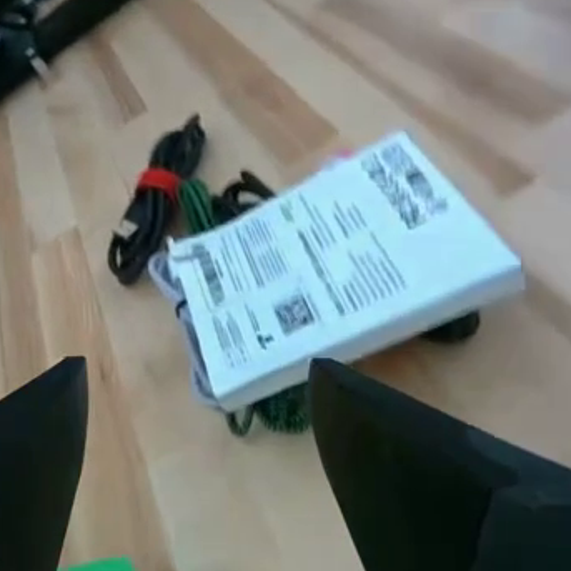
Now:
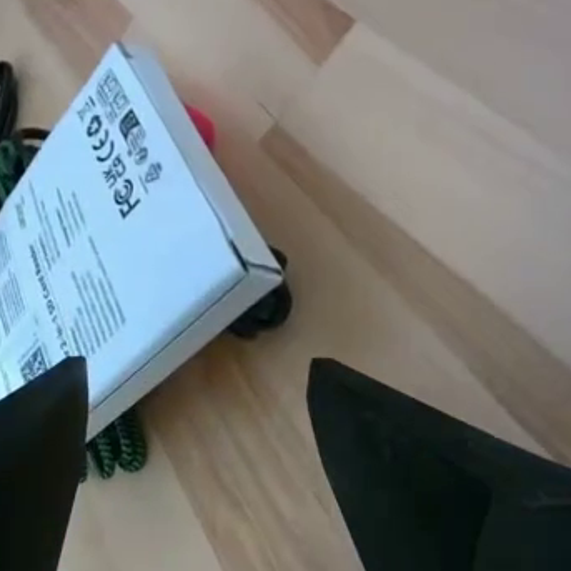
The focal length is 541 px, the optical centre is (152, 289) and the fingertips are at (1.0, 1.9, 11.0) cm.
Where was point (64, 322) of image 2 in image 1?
[335, 282]
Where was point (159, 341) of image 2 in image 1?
[426, 306]
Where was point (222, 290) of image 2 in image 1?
[500, 277]
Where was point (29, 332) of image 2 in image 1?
[290, 286]
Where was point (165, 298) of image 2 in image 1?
[448, 276]
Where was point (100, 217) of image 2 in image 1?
[384, 225]
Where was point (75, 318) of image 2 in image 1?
[349, 281]
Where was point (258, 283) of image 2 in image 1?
[521, 280]
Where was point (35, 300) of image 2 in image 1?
[302, 266]
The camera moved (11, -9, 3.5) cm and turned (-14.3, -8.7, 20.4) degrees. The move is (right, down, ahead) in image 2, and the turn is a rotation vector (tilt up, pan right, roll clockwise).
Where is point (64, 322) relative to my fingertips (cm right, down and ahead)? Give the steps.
In image 1: (335, 282)
Lens distortion: small
Corrected for the turn = (335, 282) rotated by (14.3, 8.7, -20.4) degrees = (402, 53)
Disparity in x = 402 - 64 = 338 px
Pixels from centre = 402 - 152 = 250 px
Depth = (focal length · move right - pixels from centre · move ahead) / disparity = (541 · 11 - 250 · 3.5) / 338 = (5951 - 875) / 338 = 5076 / 338 = 15.0 cm
Right of the camera = (x - centre x) · depth / focal length = (64 - 152) · 15.0 / 541 = -2.4 cm
Down from the camera = (y - centre y) · depth / focal length = (322 - 289) · 15.0 / 541 = 0.9 cm
From the fingertips = (right, down, depth) - fingertips = (-2.4, 0.9, 15.0) - (1.0, 1.9, 11.0) = (-3.4, -1.0, 4.0) cm
Is that point where the fingertips would close? no
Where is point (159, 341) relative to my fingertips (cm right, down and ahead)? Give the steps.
In image 1: (426, 306)
Lens distortion: small
Corrected for the turn = (426, 306) rotated by (14.3, 8.7, -20.4) degrees = (515, 38)
Disparity in x = 515 - 159 = 356 px
Pixels from centre = 515 - 152 = 363 px
Depth = (focal length · move right - pixels from centre · move ahead) / disparity = (541 · 11 - 363 · 3.5) / 356 = (5951 - 1270.5) / 356 = 4680.5 / 356 = 13.1 cm
Right of the camera = (x - centre x) · depth / focal length = (159 - 152) · 13.1 / 541 = 0.2 cm
Down from the camera = (y - centre y) · depth / focal length = (341 - 289) · 13.1 / 541 = 1.3 cm
From the fingertips = (right, down, depth) - fingertips = (0.2, 1.3, 13.1) - (1.0, 1.9, 11.0) = (-0.8, -0.6, 2.1) cm
Is that point where the fingertips would close? no
